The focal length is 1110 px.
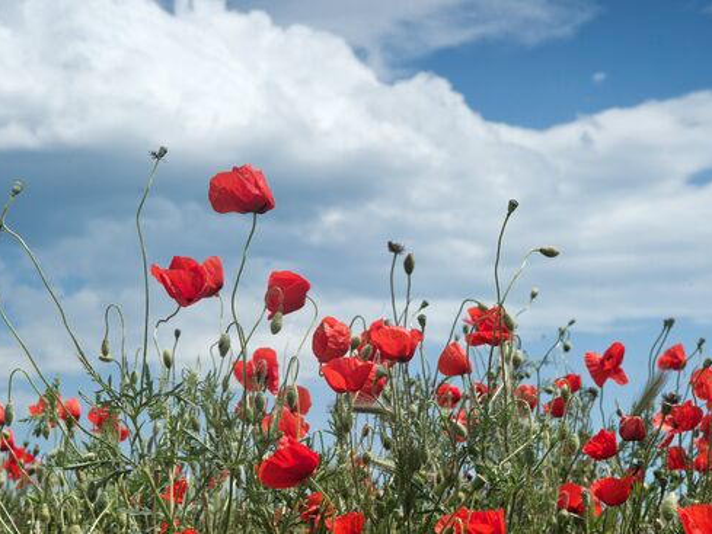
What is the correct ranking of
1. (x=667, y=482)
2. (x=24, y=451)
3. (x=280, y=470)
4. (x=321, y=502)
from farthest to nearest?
(x=24, y=451) > (x=667, y=482) > (x=321, y=502) > (x=280, y=470)

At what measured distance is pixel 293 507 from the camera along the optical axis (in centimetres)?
326

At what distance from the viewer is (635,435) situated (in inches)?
162

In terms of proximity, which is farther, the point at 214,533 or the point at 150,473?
the point at 214,533

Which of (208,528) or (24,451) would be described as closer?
(208,528)

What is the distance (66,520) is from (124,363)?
91 cm

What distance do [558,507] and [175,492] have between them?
1.27 meters

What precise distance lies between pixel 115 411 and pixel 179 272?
0.43 m

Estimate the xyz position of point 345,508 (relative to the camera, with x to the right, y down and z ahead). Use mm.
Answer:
(-33, 776, 3559)

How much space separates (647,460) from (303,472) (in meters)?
1.65

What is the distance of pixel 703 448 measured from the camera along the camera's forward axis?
5079 mm

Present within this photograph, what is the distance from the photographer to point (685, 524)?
2.73 m

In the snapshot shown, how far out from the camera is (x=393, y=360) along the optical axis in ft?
11.7

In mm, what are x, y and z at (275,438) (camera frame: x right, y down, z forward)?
(-229, 491, 3161)

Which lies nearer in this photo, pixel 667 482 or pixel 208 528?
pixel 208 528

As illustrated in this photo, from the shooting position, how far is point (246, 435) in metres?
3.30

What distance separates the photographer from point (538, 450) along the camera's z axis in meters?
4.08

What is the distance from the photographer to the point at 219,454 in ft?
9.98

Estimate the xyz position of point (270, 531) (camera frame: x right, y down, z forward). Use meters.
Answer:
(-0.25, 0.76, 3.18)

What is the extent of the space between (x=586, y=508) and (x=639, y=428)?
2.08 ft

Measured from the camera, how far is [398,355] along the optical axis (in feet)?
11.5

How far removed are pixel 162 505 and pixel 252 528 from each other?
773mm

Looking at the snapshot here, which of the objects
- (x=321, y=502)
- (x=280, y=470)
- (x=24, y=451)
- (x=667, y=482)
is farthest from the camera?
(x=24, y=451)
